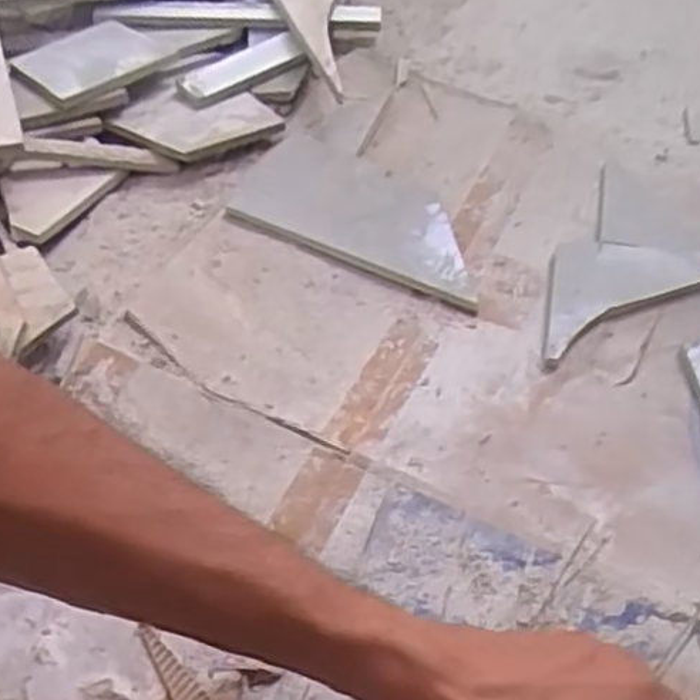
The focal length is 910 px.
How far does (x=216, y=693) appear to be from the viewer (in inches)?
17.30

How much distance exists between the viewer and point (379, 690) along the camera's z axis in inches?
12.77

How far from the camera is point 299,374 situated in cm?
56.3

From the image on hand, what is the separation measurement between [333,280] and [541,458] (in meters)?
0.187

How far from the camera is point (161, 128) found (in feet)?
2.313

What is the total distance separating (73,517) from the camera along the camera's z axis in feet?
1.022

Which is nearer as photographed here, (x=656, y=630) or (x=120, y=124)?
(x=656, y=630)

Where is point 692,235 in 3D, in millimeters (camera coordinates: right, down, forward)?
(229, -75, 633)

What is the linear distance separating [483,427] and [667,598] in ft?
0.454

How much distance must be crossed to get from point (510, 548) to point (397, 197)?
279 mm

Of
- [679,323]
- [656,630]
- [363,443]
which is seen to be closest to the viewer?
[656,630]

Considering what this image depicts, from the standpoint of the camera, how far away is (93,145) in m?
0.678

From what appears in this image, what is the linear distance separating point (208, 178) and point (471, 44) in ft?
0.845

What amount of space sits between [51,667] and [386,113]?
0.471m

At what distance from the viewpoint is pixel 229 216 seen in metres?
0.651

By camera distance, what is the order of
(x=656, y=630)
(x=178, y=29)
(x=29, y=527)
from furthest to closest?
(x=178, y=29) → (x=656, y=630) → (x=29, y=527)

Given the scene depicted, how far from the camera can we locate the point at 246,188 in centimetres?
67.7

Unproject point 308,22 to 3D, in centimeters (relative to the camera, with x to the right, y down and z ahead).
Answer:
(-3.5, -26.0, 75.7)

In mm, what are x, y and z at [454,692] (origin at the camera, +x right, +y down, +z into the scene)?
(37, 122, 314)

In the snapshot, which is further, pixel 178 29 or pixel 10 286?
pixel 178 29

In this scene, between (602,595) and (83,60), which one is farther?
(83,60)

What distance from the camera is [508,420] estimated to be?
0.545 meters

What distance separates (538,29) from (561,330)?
33.4 centimetres
